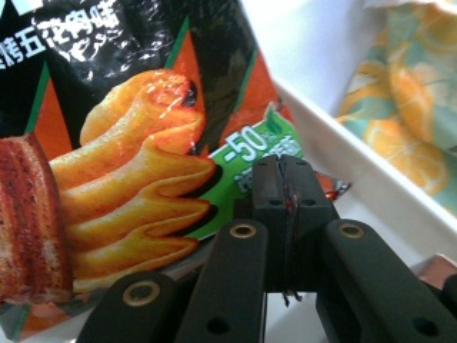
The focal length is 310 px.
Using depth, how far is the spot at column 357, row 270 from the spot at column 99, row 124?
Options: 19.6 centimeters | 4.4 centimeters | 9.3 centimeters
9.3 centimeters
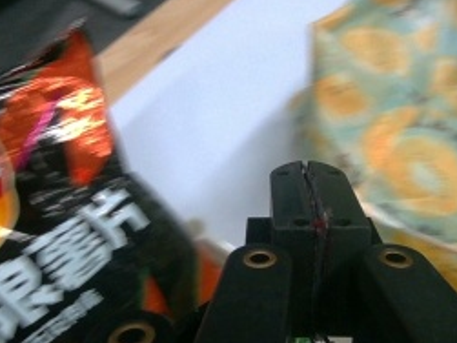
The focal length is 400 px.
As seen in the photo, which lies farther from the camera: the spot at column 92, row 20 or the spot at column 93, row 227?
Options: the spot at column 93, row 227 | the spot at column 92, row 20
the spot at column 92, row 20
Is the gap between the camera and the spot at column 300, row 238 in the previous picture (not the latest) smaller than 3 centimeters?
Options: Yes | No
No
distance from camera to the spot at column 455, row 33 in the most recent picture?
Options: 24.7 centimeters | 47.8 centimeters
24.7 centimeters
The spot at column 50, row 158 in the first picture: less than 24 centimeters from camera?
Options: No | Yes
Yes
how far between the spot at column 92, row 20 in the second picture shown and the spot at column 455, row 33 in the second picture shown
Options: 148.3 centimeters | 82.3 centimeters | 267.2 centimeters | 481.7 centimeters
148.3 centimeters
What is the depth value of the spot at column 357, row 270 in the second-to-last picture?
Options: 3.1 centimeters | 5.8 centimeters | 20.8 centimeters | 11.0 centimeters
5.8 centimeters
